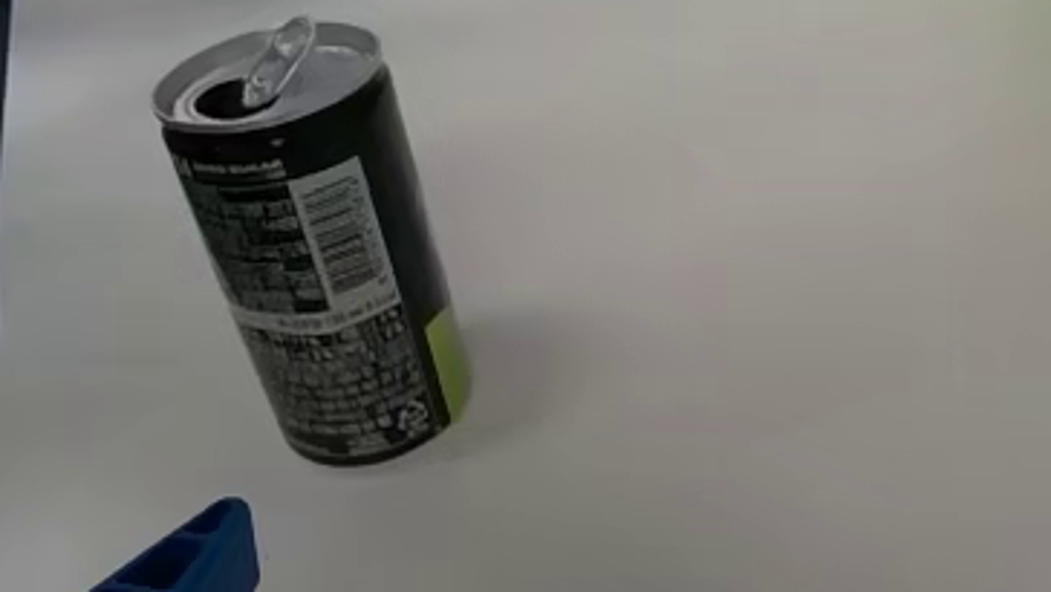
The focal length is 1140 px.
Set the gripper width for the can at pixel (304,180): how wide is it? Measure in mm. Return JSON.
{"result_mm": 49}
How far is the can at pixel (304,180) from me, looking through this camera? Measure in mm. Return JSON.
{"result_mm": 247}
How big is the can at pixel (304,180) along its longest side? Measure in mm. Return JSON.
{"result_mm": 111}
